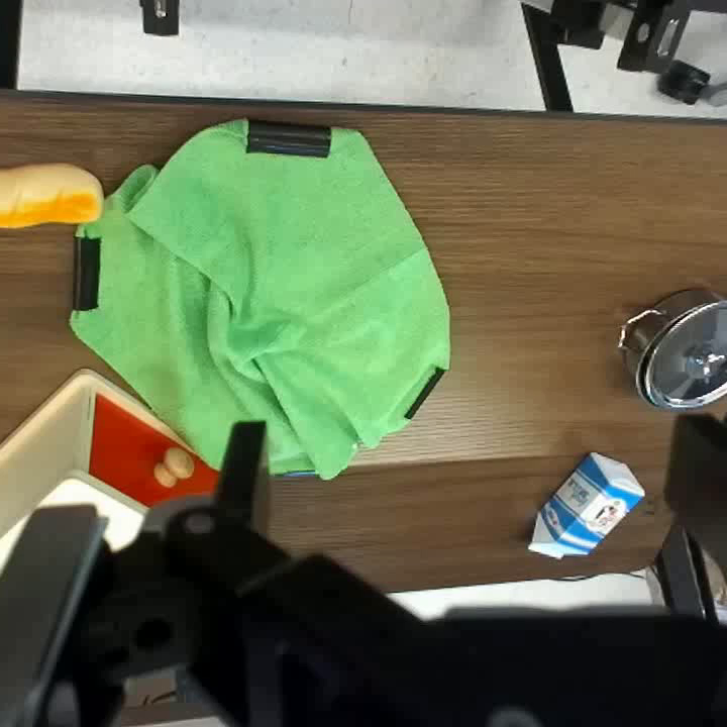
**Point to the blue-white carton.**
(588, 504)

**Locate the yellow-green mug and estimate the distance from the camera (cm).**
yellow-green mug not found

